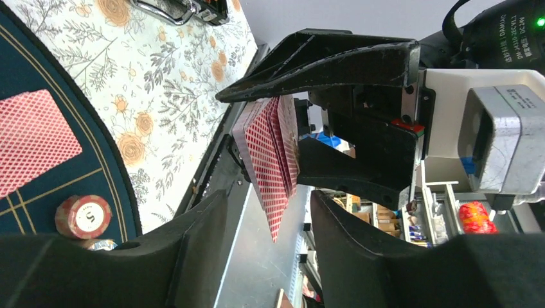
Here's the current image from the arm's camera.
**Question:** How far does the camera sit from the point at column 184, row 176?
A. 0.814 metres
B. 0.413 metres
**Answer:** B

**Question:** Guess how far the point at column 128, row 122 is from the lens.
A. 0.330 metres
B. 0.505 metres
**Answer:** A

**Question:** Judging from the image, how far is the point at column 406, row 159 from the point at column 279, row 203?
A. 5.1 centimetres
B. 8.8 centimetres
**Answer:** B

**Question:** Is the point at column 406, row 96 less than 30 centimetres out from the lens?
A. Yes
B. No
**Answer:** A

